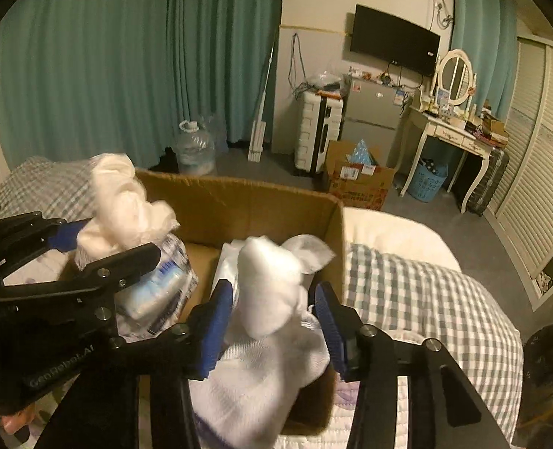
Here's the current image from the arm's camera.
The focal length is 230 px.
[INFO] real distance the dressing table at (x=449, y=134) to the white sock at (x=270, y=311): 179 cm
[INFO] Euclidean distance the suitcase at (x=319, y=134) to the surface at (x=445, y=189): 148 cm
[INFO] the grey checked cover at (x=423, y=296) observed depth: 23 cm
